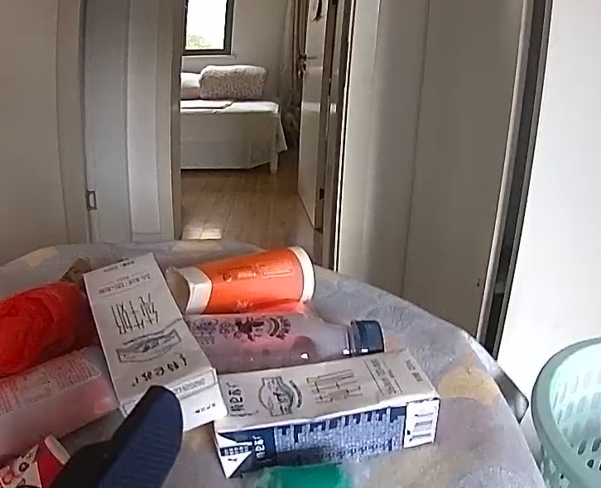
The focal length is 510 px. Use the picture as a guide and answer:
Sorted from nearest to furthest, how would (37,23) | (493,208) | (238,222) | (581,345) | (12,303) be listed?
1. (12,303)
2. (581,345)
3. (493,208)
4. (37,23)
5. (238,222)

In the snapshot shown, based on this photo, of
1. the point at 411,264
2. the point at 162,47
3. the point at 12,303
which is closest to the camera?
the point at 12,303

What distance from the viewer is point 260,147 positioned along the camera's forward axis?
3.939 m

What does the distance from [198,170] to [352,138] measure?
2.856 m

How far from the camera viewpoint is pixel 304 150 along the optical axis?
3.318 meters

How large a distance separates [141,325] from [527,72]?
0.646 meters

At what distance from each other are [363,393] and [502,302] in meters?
0.578

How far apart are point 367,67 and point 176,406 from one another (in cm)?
121.6

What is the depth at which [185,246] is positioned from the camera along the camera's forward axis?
566 millimetres

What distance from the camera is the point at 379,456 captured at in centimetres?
28.6

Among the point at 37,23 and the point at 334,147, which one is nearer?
the point at 37,23

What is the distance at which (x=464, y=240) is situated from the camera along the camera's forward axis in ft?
3.045

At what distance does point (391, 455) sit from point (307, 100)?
121.58 inches

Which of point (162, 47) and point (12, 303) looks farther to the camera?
point (162, 47)

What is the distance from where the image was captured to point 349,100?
4.059 ft

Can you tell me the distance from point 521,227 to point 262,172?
3380mm

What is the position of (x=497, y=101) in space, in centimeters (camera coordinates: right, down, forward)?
(31.6, -23.7, 76.7)

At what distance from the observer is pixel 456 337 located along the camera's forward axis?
399 millimetres

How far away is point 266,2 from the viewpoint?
4999 mm

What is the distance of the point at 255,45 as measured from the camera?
16.939 feet

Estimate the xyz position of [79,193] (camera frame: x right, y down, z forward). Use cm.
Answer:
(-69.0, -15.3, 147.4)

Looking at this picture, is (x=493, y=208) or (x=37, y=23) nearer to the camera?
(x=493, y=208)

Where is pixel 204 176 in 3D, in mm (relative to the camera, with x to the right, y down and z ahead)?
(-739, -510, 3844)
